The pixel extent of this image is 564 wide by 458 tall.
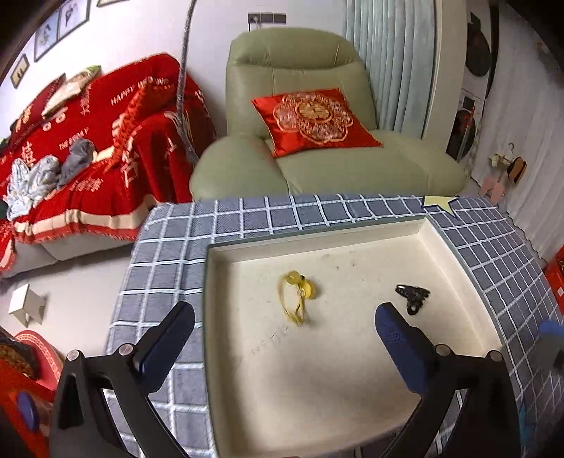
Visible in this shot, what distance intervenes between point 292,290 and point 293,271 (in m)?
0.024

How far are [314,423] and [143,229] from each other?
1.108 feet

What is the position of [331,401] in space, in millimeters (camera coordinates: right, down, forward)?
(39, 133, 141)

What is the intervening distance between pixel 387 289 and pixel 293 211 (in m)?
0.174

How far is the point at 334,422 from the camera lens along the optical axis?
128 mm

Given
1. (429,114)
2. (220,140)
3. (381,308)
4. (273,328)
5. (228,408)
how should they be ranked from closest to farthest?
(381,308) → (228,408) → (273,328) → (220,140) → (429,114)

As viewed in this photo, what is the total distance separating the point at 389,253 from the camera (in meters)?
0.254

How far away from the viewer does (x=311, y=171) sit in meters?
0.600

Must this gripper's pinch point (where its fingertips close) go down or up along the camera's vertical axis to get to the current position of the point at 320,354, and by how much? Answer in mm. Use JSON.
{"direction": "down", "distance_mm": 65}

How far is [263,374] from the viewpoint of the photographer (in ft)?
0.523

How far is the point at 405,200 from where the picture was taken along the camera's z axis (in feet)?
1.120

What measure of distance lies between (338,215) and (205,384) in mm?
273

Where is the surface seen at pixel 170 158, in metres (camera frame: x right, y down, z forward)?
(-0.367, -0.266, 0.597)

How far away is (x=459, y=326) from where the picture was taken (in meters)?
0.175

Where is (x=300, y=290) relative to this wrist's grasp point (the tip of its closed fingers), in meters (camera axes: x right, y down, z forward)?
(0.016, 0.015, 0.084)

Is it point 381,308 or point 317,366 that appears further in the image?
point 317,366

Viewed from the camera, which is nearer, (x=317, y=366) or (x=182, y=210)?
(x=317, y=366)

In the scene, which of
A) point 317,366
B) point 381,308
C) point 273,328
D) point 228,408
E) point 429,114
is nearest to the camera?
point 381,308

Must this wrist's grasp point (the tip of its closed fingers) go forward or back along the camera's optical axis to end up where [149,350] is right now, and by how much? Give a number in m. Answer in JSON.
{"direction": "back", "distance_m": 0.067}

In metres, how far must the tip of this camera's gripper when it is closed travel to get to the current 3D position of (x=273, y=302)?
0.084

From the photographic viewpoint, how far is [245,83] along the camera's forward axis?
80.7 centimetres

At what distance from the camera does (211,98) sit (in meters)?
1.140

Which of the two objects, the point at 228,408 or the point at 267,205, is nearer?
the point at 228,408

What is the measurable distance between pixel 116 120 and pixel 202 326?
137.5 cm

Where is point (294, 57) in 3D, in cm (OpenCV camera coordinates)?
(4.7, -89.9, 78.4)

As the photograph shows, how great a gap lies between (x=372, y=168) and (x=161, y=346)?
66.8 cm

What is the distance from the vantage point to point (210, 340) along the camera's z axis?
6.40 inches
